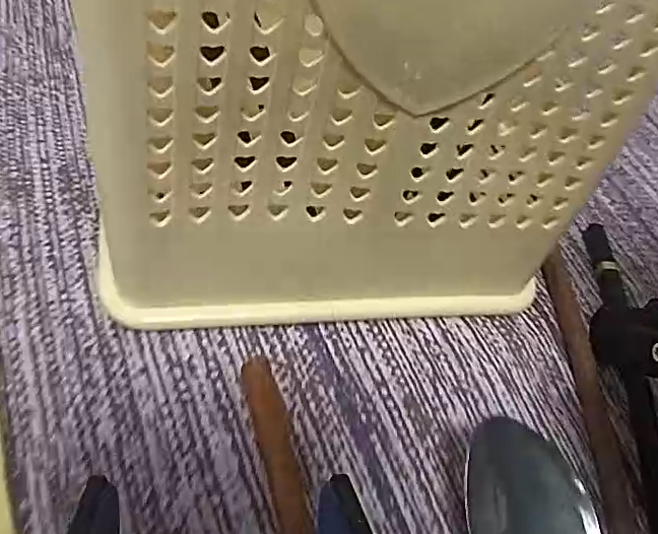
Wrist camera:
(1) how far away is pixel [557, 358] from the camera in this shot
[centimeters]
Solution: 18.6 cm from the camera.
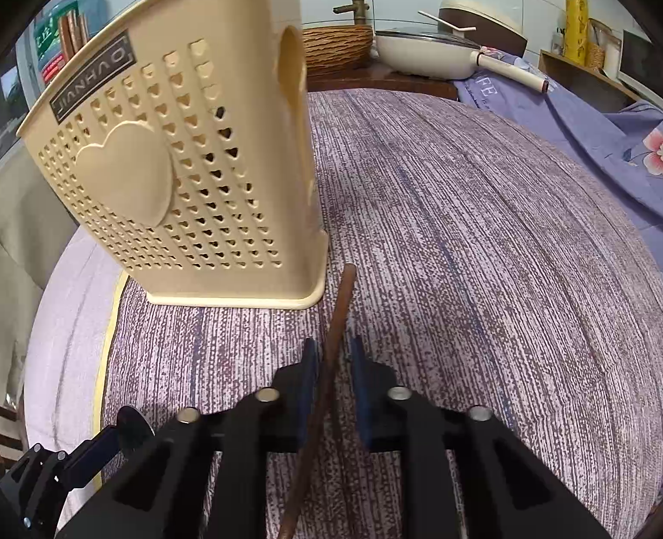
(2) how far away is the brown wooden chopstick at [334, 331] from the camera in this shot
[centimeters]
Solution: 13.7 cm from the camera.
